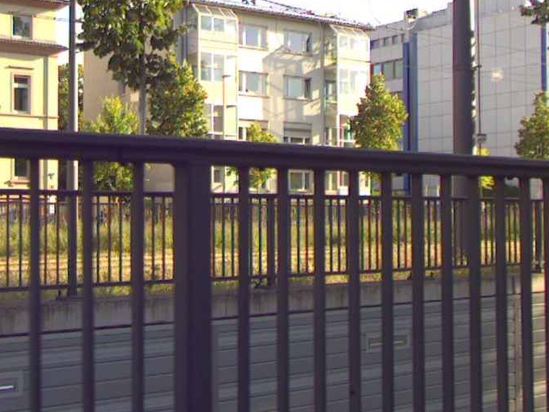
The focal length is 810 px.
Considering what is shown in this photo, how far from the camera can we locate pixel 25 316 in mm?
6998

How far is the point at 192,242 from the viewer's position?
188 cm

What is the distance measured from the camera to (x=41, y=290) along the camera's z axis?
25.5 feet

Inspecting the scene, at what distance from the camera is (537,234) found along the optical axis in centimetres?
279

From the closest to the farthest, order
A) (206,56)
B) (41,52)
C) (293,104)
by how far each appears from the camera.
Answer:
(41,52) < (206,56) < (293,104)

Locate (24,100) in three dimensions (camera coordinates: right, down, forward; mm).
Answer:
(-13747, -5581, 42949)

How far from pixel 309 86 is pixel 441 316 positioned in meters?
46.8

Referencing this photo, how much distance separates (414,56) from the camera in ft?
272

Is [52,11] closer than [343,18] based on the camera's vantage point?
Yes

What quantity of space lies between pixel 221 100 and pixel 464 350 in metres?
40.1

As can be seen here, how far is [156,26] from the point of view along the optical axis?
31.9ft

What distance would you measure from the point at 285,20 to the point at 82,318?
49531mm

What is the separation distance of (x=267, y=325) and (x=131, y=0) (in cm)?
410

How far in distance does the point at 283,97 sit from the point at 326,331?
1831 inches

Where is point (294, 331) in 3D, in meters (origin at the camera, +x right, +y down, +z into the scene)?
(0.18, 1.32, 9.13)

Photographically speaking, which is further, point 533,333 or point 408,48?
point 408,48

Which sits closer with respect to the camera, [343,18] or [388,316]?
[388,316]

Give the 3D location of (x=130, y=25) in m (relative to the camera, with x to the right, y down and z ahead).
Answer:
(-1.70, -2.07, 9.43)

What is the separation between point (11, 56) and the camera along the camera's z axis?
42259 millimetres

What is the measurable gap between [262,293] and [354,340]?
4.85 feet

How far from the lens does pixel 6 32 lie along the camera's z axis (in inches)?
1651

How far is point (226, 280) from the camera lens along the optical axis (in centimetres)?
1005

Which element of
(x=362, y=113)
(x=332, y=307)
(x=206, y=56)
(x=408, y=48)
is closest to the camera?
(x=332, y=307)
